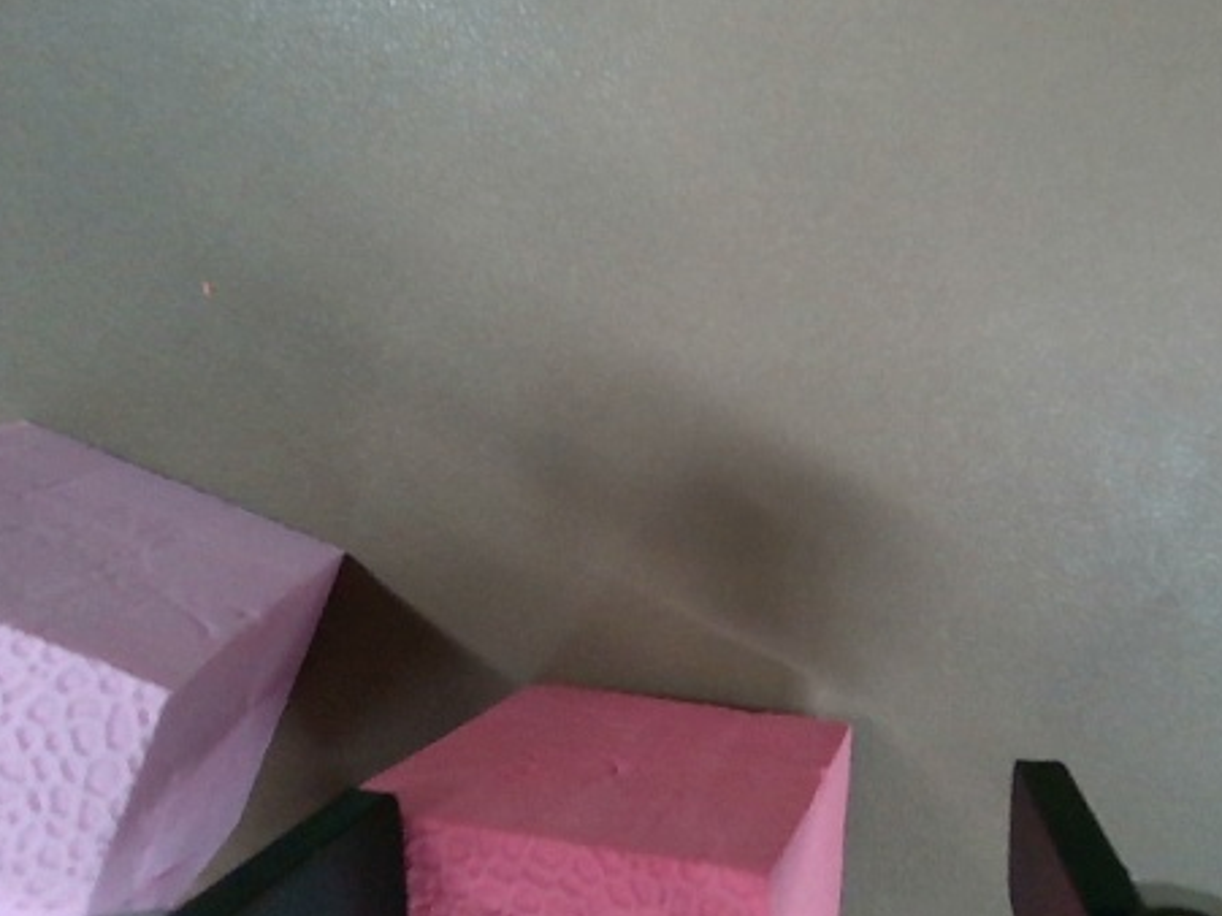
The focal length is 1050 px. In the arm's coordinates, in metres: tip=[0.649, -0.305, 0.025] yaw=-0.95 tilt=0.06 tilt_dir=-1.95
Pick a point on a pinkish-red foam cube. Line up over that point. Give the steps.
Pinkish-red foam cube: pixel (613, 901)
Where the gripper would land: (704, 820)
Offset right in the picture ≈ -0.010 m
Offset up in the picture ≈ 0.006 m (measured in the arm's xy plane; from this camera angle, the point appears below the landing spot)
Picture right, in the arm's axes = (cos(yaw), sin(yaw)) = (cos(-0.95), sin(-0.95)) = (0.582, -0.813)
Picture up, in the arm's axes = (-sin(yaw), cos(yaw)) = (0.813, 0.582)
Move = offset right * picture right + offset up * picture up = -0.010 * (0.582, -0.813) + 0.006 * (0.813, 0.582) = (-0.001, 0.012) m
Target = tip + move = (0.649, -0.305) + (-0.001, 0.012) = (0.648, -0.293) m
Distance to move = sqrt((-0.001)^2 + 0.012^2) = 0.012 m
Lined up before moving (within 0.02 m)? 0.012 < 0.02, so yes
